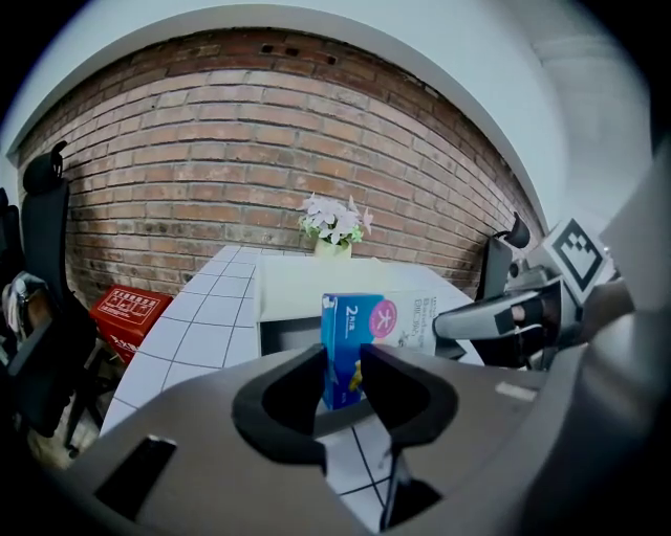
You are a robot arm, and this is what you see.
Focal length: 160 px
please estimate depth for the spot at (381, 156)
~43.4 cm

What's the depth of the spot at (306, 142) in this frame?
~37.1 cm

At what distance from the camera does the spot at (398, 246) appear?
~60.1 cm

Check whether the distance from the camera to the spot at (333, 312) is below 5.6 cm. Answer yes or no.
no

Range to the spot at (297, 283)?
~21.2 cm

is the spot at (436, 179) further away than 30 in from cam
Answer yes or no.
no

